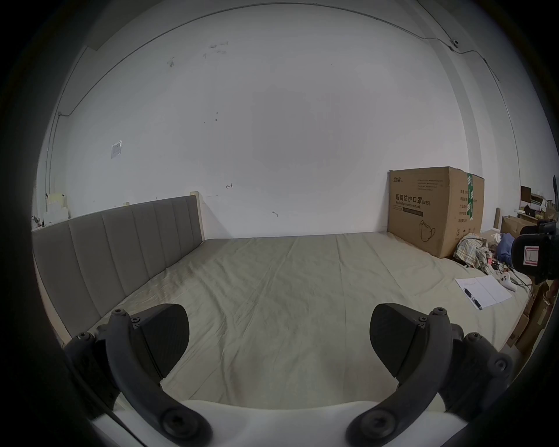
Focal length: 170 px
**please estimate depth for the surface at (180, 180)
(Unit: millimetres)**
roughly 1179 millimetres

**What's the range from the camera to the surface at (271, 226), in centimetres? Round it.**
roughly 124 centimetres

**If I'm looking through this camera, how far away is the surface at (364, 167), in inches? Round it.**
roughly 44 inches

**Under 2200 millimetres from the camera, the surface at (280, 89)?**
yes

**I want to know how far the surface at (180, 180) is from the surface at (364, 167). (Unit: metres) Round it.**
roughly 1.47 metres

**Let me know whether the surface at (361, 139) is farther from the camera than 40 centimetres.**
yes

